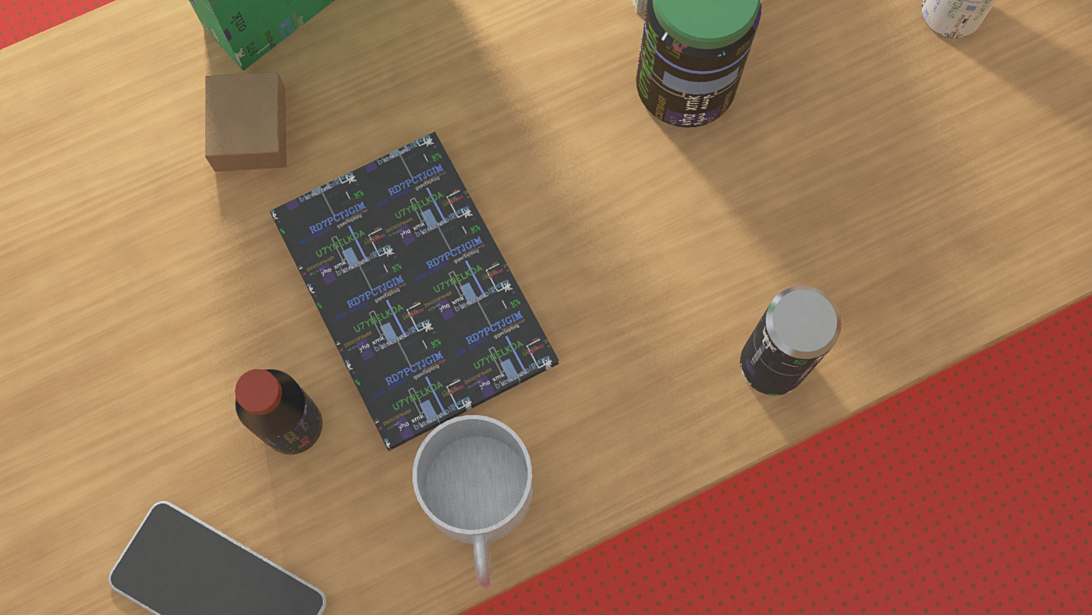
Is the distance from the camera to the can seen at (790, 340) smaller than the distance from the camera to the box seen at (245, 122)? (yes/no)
Yes

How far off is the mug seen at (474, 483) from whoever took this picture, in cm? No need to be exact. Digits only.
100

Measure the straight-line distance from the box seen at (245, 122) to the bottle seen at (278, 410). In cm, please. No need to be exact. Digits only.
27

